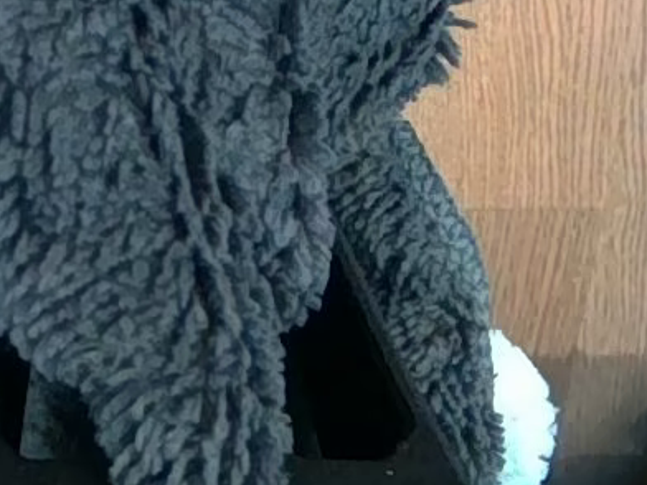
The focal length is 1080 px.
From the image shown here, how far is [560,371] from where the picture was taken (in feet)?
1.968

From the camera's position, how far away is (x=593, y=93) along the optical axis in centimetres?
52.9

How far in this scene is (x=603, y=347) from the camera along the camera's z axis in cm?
59.5

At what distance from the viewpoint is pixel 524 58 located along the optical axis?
0.515 m

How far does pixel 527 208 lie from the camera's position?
21.66 inches
